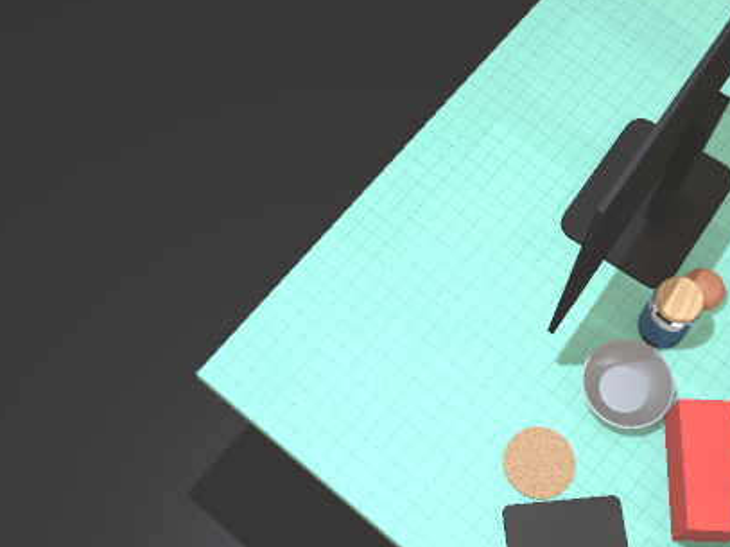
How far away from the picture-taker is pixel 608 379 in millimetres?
1467

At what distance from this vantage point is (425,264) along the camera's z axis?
1534mm

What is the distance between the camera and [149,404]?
234.2 cm

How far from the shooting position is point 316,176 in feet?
8.274

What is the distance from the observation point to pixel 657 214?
4.960ft

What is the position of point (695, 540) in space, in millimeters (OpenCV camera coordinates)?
(404, 326, 1391)

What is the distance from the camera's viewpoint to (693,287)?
4.559ft

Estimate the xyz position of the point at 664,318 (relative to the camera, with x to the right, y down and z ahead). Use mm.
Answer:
(370, 55, 1394)

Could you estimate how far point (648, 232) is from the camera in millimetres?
1533

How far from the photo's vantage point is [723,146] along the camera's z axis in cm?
158.9

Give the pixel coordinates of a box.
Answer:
[705, 470]

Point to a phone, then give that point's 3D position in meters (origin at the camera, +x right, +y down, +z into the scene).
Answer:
[564,529], at (0.244, 0.313, 1.395)
